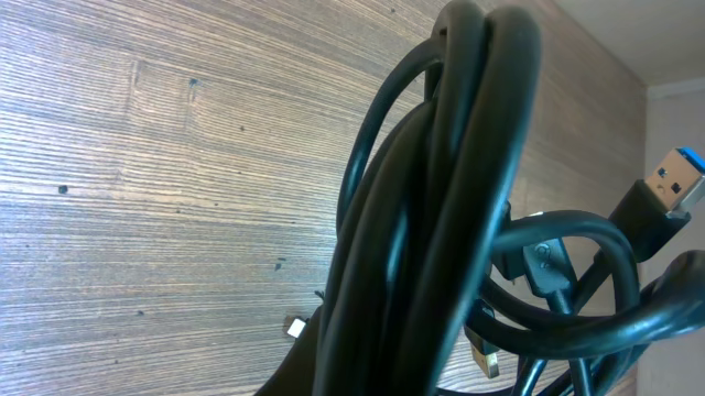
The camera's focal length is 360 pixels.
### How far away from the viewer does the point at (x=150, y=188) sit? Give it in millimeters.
238

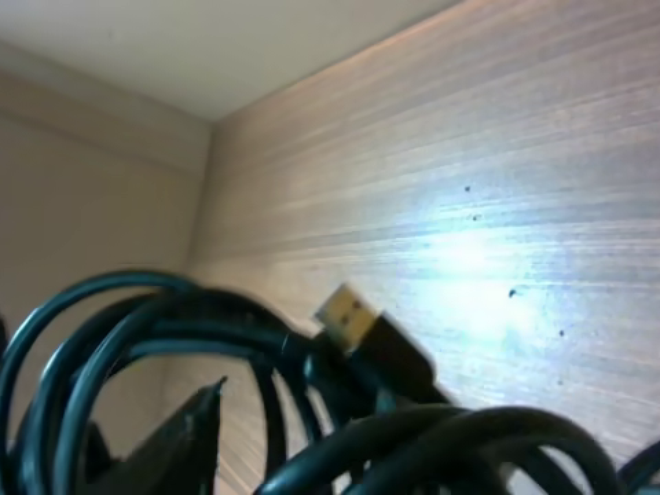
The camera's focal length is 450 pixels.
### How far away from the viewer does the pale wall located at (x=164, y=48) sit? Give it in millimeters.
628

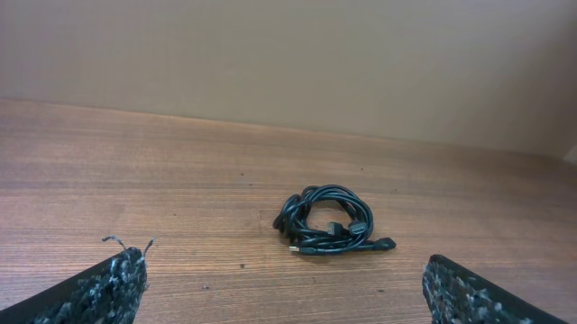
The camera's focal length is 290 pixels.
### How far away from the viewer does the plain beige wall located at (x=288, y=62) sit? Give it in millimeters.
579

